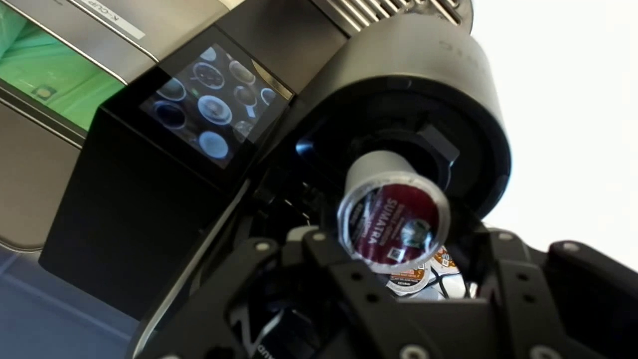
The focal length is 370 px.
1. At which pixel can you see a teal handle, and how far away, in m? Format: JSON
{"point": null, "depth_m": null}
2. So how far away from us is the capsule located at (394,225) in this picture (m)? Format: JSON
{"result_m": 0.15}
